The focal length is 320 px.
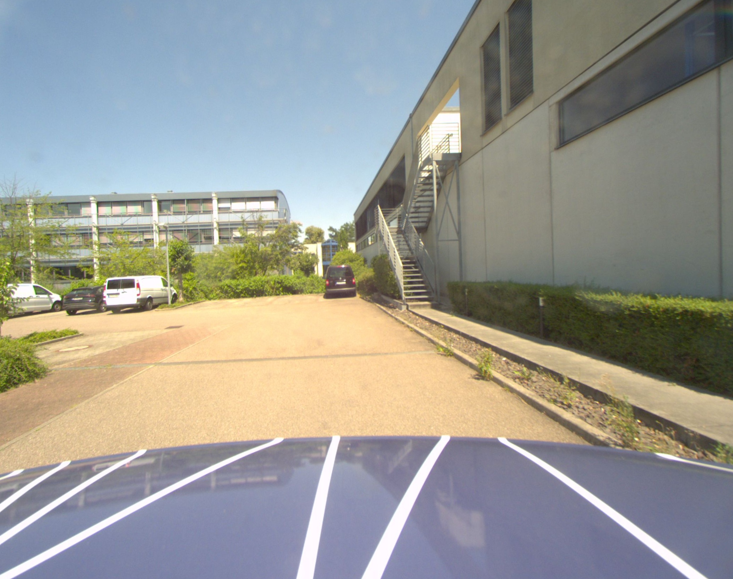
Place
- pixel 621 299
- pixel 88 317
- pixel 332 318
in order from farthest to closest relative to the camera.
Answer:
pixel 88 317 → pixel 332 318 → pixel 621 299

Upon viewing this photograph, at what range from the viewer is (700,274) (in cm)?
464

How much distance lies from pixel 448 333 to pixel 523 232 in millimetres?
3217

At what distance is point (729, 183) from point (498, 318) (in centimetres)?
381

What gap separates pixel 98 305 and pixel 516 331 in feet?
64.7

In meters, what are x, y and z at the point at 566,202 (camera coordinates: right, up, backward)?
(3.90, 1.74, -6.73)

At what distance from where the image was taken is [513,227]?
28.1 ft

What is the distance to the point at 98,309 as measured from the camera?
52.9 feet

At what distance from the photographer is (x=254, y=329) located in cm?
998

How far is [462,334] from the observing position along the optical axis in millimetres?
7185

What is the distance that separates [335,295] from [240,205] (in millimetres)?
19639

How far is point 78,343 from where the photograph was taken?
9171 mm

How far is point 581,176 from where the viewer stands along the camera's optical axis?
635 centimetres

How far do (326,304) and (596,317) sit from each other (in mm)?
12426

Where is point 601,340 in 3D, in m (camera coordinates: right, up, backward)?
(3.10, -0.67, -4.70)

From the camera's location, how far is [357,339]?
8.04 meters

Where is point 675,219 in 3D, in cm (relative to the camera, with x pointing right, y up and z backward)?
(422, 99, -487)

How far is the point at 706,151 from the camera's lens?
441 centimetres

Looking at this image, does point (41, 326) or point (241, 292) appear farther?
point (241, 292)

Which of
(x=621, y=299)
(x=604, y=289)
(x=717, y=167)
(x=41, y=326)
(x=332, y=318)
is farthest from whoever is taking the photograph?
(x=41, y=326)

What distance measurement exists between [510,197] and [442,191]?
119 inches

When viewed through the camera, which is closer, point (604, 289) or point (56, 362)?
point (604, 289)

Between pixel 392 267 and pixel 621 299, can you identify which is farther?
pixel 392 267
